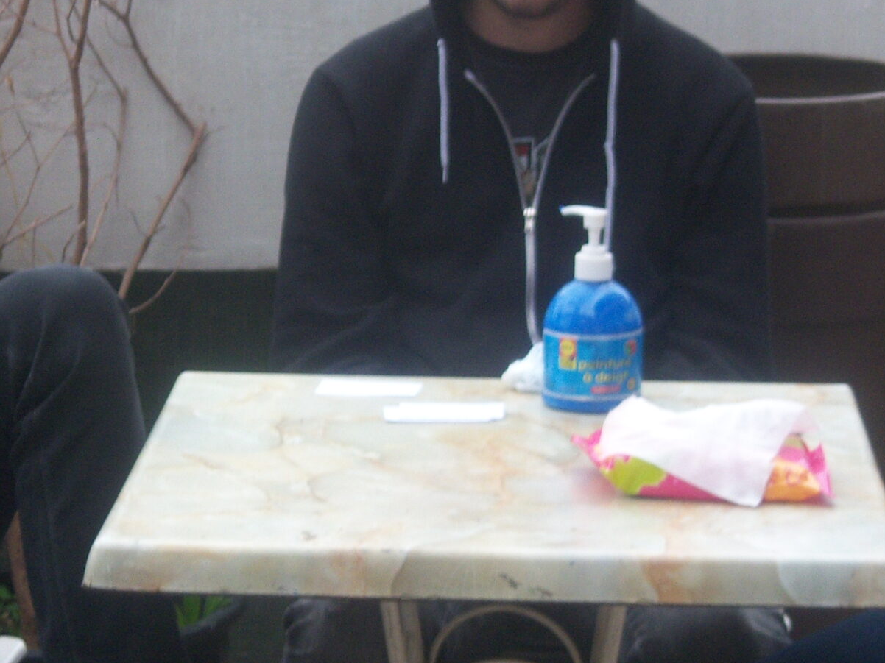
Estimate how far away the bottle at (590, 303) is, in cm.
327.1
